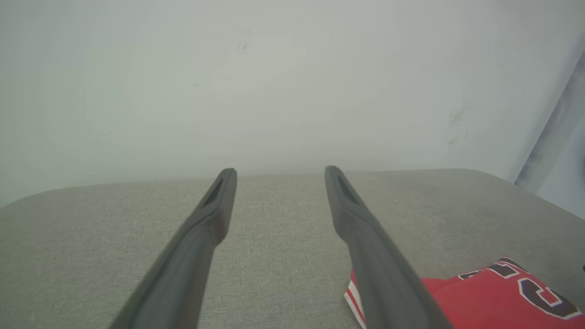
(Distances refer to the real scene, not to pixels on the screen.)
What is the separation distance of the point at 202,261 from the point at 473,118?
1011 millimetres

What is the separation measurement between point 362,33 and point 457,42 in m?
0.33

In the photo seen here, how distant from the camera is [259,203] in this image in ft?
1.22

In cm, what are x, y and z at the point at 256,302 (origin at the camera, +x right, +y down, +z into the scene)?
(-3.7, 14.6, 22.1)

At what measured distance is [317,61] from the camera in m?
0.58

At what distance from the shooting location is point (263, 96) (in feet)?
1.90

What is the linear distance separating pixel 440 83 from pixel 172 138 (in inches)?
31.59

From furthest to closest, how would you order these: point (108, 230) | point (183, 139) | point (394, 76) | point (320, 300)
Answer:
point (394, 76) > point (183, 139) > point (108, 230) > point (320, 300)

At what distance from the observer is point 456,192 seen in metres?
0.46

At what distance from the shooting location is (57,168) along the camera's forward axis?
53.0 cm

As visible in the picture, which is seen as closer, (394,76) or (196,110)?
(196,110)

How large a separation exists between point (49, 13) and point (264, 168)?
57.1 cm

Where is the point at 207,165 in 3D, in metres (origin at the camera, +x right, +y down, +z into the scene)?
(-0.236, 0.025, 0.619)

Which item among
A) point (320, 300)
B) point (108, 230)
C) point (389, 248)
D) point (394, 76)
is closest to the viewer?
point (389, 248)

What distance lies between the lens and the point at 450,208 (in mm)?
401

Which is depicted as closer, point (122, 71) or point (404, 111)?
point (122, 71)

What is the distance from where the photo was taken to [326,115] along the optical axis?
0.65 m

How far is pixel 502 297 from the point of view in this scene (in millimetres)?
210

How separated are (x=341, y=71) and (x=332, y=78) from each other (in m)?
0.03

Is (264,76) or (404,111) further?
(404,111)

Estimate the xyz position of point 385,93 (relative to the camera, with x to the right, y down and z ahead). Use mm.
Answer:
(273, -186, 666)

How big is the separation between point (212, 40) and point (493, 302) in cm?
62.6

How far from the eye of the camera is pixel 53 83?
45.8cm
